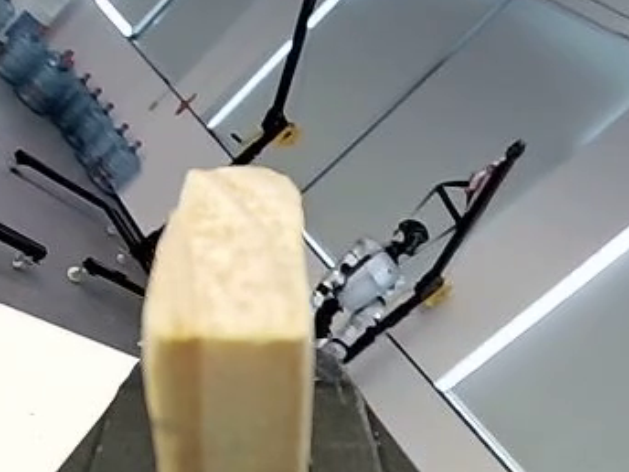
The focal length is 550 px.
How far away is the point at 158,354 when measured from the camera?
49mm

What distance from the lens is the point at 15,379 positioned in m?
0.406

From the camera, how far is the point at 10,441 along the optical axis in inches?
13.76

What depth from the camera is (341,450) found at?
6.1 cm

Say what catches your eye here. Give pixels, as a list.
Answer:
- wooden bar (223, 361)

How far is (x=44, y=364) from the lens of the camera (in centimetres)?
45.1

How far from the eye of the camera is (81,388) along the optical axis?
0.471 m
